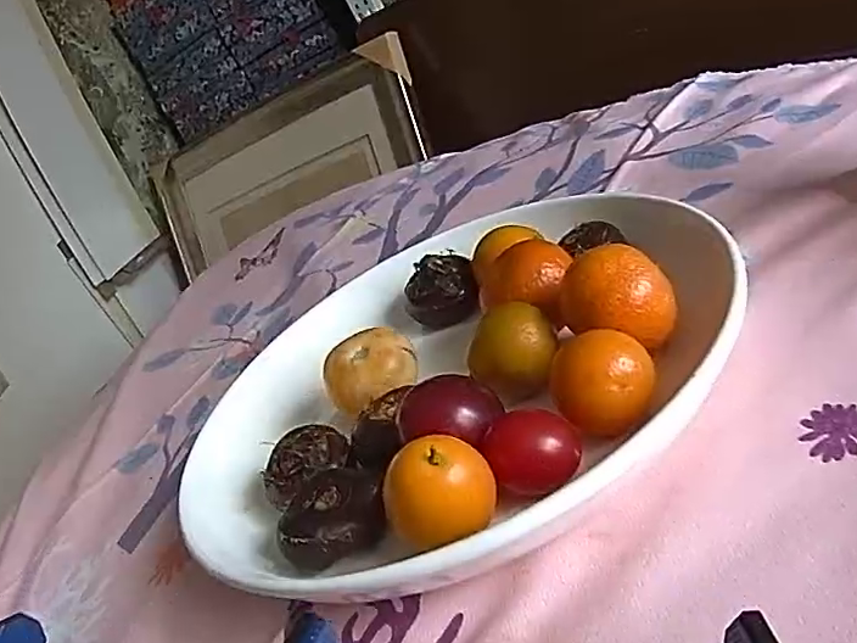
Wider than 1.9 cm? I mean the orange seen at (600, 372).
yep
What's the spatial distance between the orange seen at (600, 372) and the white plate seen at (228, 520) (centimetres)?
17.1 cm
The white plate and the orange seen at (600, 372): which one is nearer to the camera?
the orange
